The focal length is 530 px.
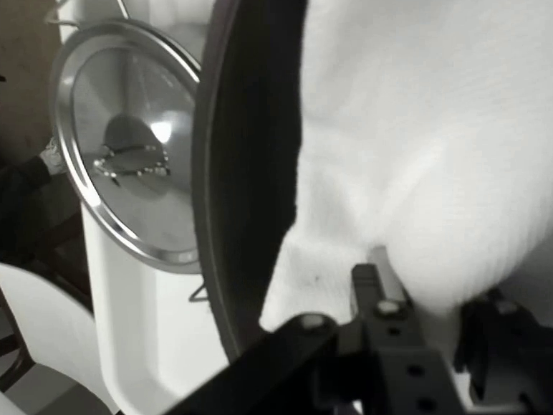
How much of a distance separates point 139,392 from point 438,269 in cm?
28.1

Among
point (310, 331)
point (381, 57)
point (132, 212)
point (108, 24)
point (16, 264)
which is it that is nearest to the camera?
point (310, 331)

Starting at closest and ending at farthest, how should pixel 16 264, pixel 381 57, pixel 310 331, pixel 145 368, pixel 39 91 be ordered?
pixel 310 331
pixel 381 57
pixel 145 368
pixel 16 264
pixel 39 91

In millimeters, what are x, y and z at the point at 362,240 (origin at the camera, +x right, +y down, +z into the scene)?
(26, 10, 160)

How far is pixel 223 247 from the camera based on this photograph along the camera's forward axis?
185 mm

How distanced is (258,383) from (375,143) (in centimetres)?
8.1

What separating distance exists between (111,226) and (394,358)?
17.4cm

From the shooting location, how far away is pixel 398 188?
14.6cm

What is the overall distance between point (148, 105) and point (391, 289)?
122 mm

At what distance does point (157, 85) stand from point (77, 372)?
4.527 ft

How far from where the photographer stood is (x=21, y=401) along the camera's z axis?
1726mm

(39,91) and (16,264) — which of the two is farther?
(39,91)

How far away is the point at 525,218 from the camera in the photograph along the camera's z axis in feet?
0.390

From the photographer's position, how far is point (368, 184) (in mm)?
156

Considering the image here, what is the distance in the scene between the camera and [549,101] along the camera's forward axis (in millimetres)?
114

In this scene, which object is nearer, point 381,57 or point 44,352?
point 381,57

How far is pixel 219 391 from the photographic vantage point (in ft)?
0.319

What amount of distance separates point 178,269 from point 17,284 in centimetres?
126.4

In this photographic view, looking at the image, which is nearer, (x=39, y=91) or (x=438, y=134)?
(x=438, y=134)

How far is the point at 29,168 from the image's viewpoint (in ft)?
5.214

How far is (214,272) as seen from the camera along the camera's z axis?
18.7 centimetres

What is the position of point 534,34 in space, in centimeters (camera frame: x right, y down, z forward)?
(5.8, -3.9, 11.5)

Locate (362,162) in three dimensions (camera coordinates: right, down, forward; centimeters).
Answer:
(2.6, -1.3, 15.6)
